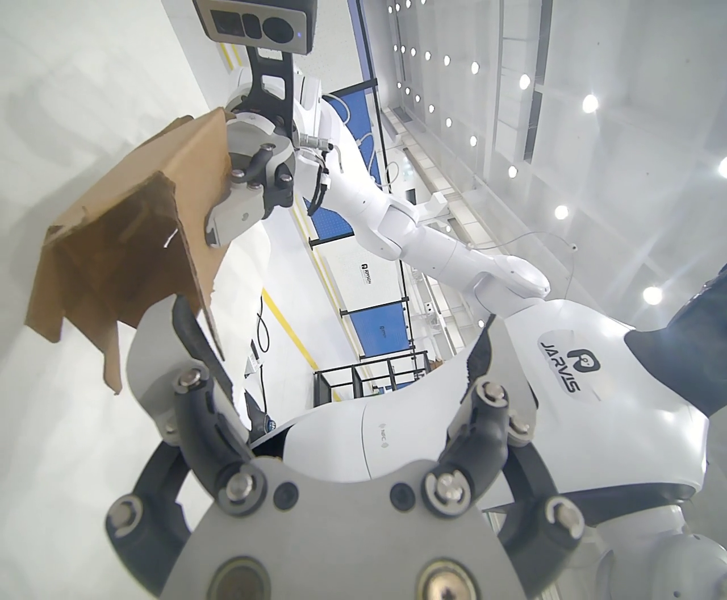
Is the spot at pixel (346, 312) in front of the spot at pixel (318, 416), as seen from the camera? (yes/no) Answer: No.
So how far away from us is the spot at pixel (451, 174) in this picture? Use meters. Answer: 5.93 meters.
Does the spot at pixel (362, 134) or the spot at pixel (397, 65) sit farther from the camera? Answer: The spot at pixel (397, 65).
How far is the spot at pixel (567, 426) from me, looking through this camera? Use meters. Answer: 0.30 meters.
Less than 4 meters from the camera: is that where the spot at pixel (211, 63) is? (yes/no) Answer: Yes.
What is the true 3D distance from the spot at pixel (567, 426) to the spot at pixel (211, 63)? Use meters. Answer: 2.80 meters.
